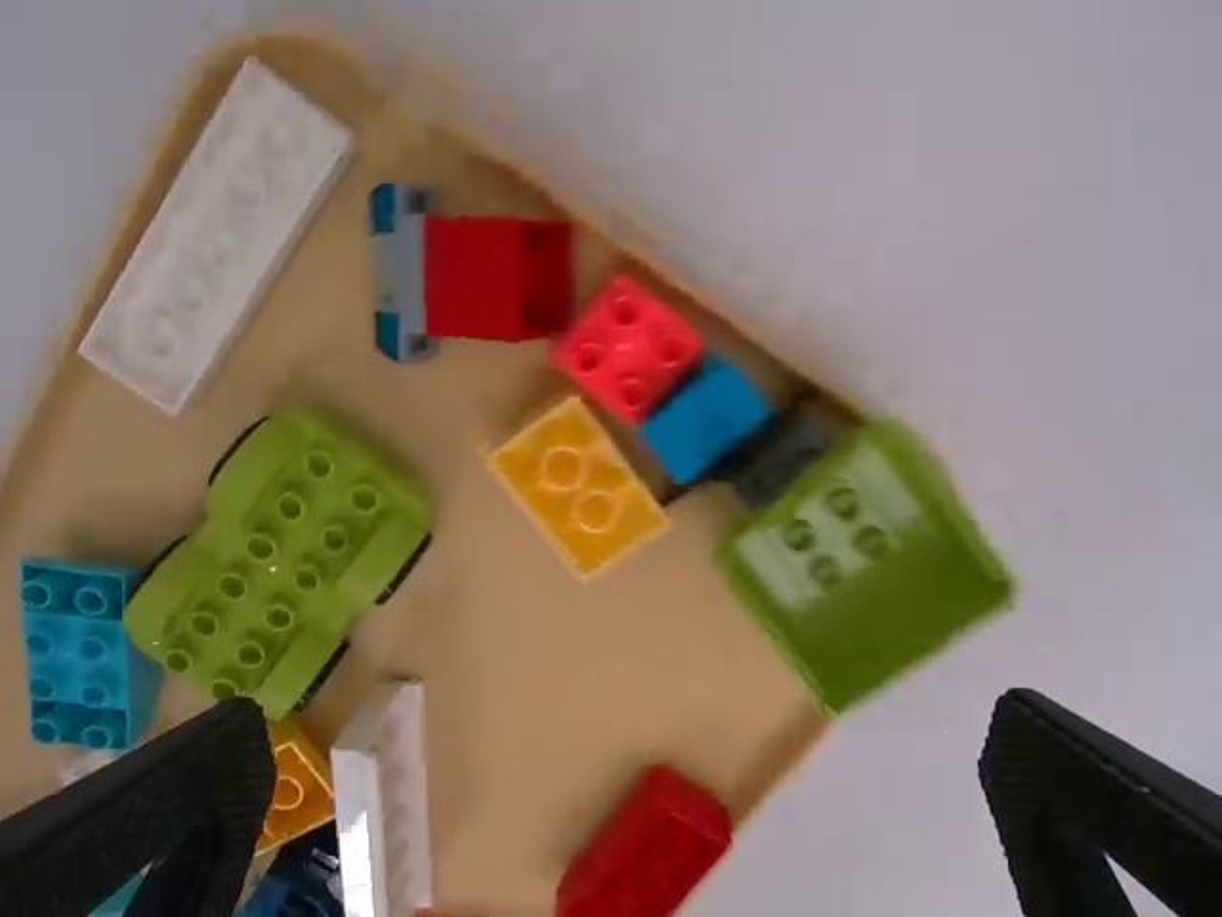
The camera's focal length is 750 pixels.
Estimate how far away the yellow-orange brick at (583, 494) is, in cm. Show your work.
Real size ≈ 5.0 cm
Edge pixels: (530, 422), (626, 551)
Apparent size = √((626 - 530)² + (551 - 422)²) = 161 px
Depth = focal length · real size / apparent size = 750 · 5.0 / 161 = 23.3 cm
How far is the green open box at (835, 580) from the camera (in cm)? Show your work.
Real size ≈ 6.5 cm
Edge pixels: (765, 627), (959, 498)
Apparent size = √((959 - 765)² + (627 - 498)²) = 233 px
Depth = focal length · real size / apparent size = 750 · 6.5 / 233 = 20.9 cm
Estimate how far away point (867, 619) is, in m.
0.22
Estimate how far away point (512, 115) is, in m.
0.22
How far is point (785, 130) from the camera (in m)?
0.22
